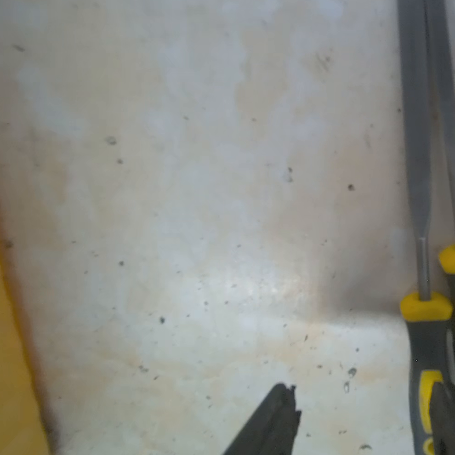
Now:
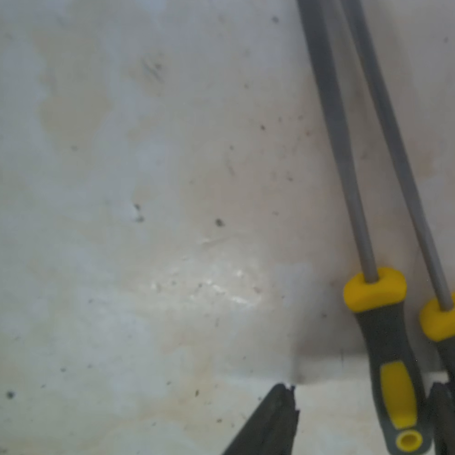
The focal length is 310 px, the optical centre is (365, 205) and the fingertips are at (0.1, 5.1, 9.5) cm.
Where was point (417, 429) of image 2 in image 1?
out of view
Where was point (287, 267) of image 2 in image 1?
[399, 230]
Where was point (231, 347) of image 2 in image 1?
[342, 298]
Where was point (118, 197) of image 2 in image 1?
[277, 161]
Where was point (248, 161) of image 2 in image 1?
[383, 137]
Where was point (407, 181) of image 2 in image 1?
out of view
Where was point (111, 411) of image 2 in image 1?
[235, 345]
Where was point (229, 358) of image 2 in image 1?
[338, 308]
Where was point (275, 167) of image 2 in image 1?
[403, 143]
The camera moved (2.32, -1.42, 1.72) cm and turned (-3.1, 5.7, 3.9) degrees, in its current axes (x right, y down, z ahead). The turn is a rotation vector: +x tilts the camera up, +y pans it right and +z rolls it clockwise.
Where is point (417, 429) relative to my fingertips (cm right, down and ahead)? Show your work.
Same point in image 1: out of view, so can't triangulate
Estimated depth ~ 9.0 cm
Right of the camera ~ 1.5 cm
Down from the camera ~ 6.1 cm
From the fingertips = (right, down, depth) - fingertips = (1.5, 6.1, 9.0) - (0.1, 5.1, 9.5) = (1.4, 1.0, -0.5) cm
Between the fingers? yes
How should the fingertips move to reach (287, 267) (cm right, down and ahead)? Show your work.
Same point in image 1: (399, 230)
Lens distortion: small
Without the rotation = (399, 230) rotated by (3.1, -5.7, -3.9) degrees = (369, 212)
Shift in x = 369 - 287 = 82 px
Pixels from centre = 369 - 365 = 4 px
Depth = (focal length * move right - pixels from centre * move ahead) / shift = (310 * 2.32 - 4 * 1.72) / 82 = (719.2 - 6.88) / 82 = 712.32 / 82 = 8.7 cm
Right of the camera = (x - centre x) * depth / focal length = (287 - 365) * 8.7 / 310 = -2.2 cm
Down from the camera = (y - centre y) * depth / focal length = (267 - 205) * 8.7 / 310 = 1.7 cm
From the fingertips = (right, down, depth) - fingertips = (-2.2, 1.7, 8.7) - (0.1, 5.1, 9.5) = (-2.3, -3.4, -0.8) cm
Between the fingers? no
